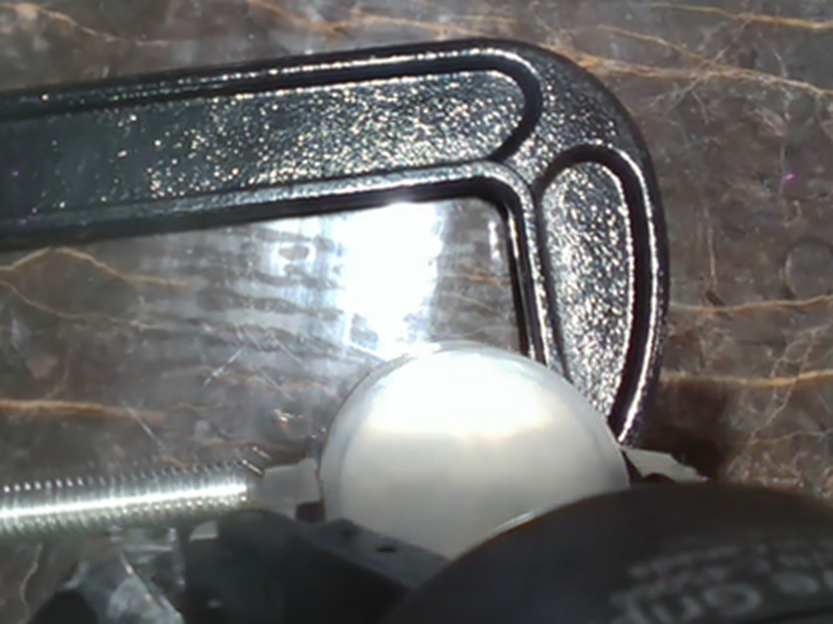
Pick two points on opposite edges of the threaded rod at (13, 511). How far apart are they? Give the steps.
Real size ≈ 1.5 cm
Opposite edges: (11, 486), (16, 540)
Size in the image = √((16 - 11)² + (540 - 486)²) = 54 px
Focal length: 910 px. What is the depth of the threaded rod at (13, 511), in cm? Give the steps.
Depth = focal length × real size / size in the image = 910 × 1.5 / 54 = 25.3 cm
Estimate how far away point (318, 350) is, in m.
0.276
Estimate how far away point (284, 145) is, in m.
0.271
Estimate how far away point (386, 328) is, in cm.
27.6
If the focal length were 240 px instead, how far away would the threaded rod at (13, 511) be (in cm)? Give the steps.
Depth = focal length × real size / size in the image = 240 × 1.5 / 54 = 6.7 cm
